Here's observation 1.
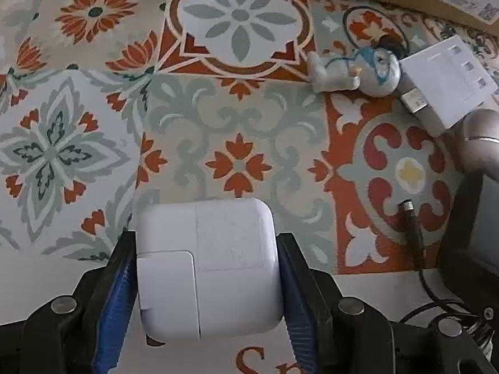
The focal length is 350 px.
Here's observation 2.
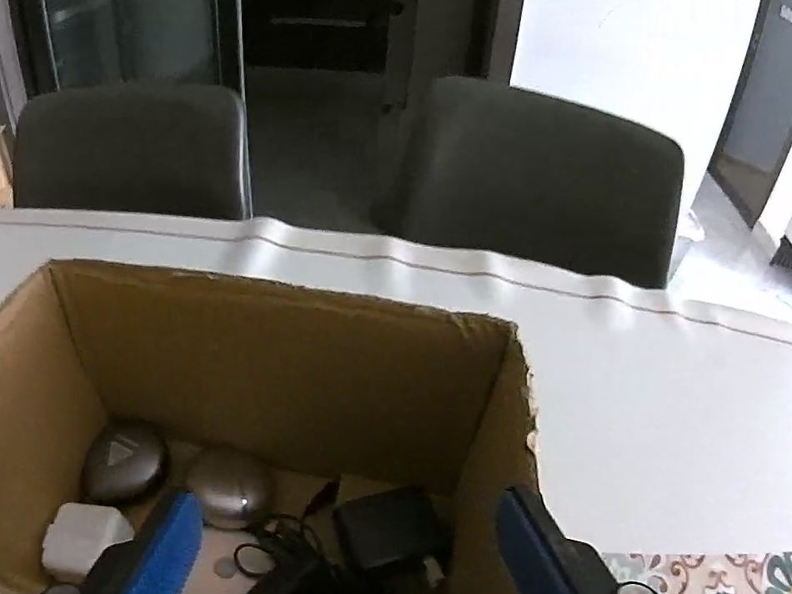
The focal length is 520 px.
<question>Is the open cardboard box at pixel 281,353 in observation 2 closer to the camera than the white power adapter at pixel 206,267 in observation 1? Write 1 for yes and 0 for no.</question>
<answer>0</answer>
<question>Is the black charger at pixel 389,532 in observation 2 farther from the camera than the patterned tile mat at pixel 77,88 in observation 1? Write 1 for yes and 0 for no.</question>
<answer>1</answer>
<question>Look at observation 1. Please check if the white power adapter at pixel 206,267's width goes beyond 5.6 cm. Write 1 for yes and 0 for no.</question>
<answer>0</answer>
